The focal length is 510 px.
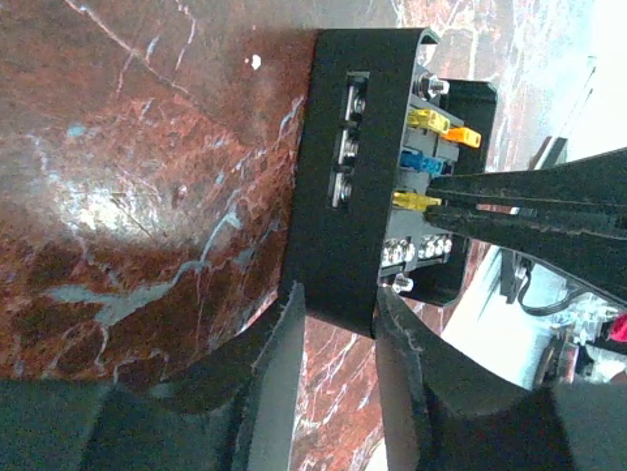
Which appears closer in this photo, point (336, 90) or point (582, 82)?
point (336, 90)

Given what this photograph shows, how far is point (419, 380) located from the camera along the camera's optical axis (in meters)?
0.080

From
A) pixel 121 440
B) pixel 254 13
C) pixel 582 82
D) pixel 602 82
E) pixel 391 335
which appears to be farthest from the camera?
pixel 602 82

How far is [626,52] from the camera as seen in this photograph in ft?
1.994

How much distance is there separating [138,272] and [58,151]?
0.031 meters

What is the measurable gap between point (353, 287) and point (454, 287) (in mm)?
87

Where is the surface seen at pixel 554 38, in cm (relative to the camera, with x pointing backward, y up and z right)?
(-40.8, 16.3, 19.9)

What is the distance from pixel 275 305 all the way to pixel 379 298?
2.7 cm

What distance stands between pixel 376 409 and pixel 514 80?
9.03 inches

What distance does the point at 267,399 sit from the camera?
0.265 ft

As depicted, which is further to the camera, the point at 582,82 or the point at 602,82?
the point at 602,82

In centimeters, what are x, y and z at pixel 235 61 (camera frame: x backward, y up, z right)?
(-12.3, 4.2, -1.9)

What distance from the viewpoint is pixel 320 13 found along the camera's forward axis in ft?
0.480

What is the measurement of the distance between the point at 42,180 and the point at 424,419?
0.075m

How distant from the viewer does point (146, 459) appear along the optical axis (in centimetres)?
4.1

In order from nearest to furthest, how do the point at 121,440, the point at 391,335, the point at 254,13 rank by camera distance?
the point at 121,440 < the point at 391,335 < the point at 254,13

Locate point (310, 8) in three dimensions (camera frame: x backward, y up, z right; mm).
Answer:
(-142, 64, -1)

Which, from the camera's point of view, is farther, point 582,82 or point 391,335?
point 582,82

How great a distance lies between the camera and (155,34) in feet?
0.341

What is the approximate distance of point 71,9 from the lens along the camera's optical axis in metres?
0.089

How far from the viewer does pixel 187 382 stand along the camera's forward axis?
80mm

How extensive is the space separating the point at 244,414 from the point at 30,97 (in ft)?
0.211

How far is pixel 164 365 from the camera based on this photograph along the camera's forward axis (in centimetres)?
12.5
